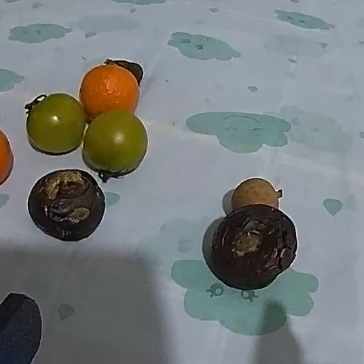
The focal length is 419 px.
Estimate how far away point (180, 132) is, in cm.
27.0
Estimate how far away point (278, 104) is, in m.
0.304
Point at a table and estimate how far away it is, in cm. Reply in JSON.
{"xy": [356, 54], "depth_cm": 38.2}
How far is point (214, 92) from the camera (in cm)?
30.9
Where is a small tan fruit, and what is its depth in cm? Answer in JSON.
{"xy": [254, 193], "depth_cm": 20.7}
